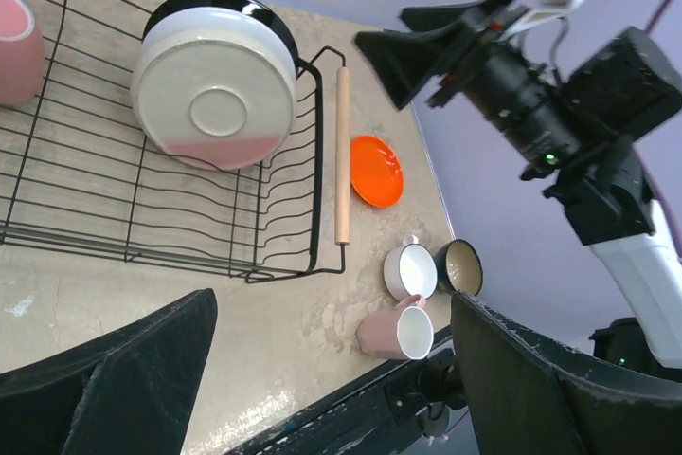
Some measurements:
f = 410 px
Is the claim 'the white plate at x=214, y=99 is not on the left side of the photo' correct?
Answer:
no
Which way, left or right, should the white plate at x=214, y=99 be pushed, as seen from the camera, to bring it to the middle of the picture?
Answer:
right
